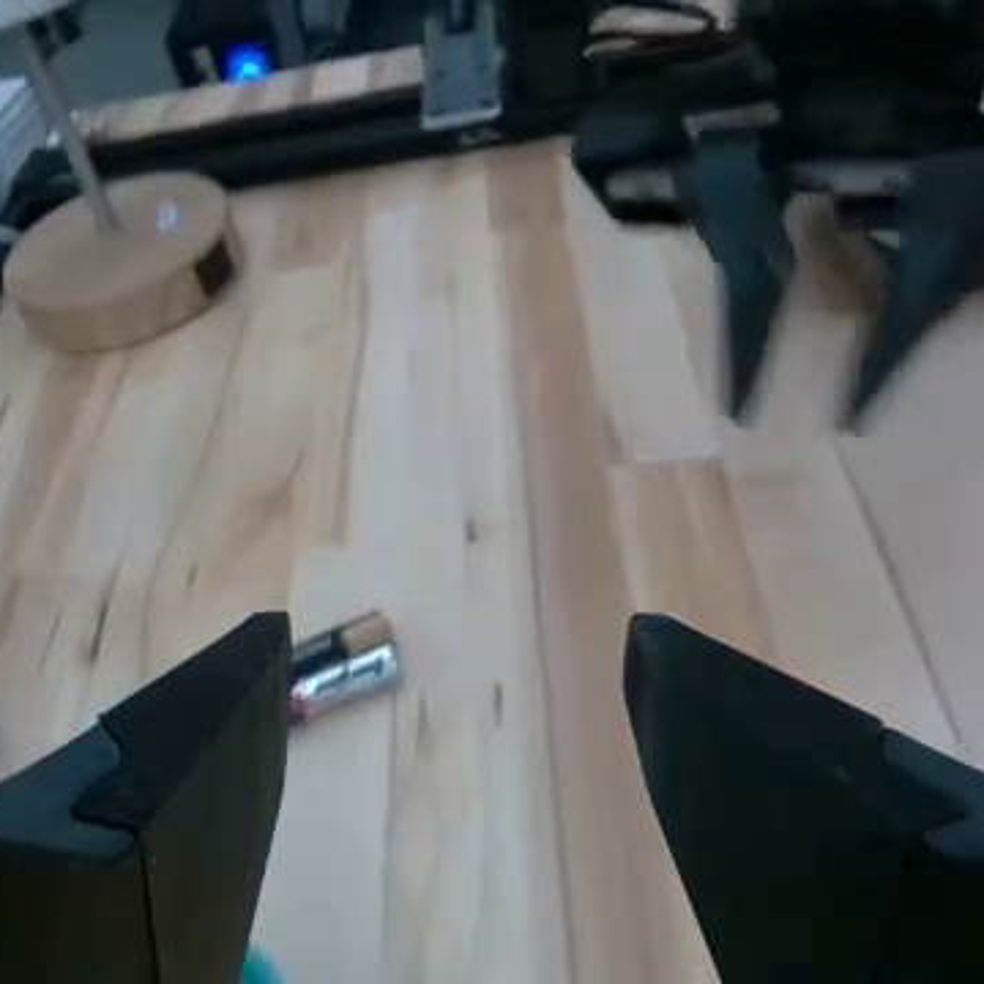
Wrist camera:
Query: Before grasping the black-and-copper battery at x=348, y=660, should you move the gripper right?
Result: Nope
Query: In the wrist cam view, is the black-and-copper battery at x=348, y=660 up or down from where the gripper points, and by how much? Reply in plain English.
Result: 10.4 centimetres down in the wrist view.
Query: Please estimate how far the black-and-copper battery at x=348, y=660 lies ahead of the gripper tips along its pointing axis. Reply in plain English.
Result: 17.9 centimetres.
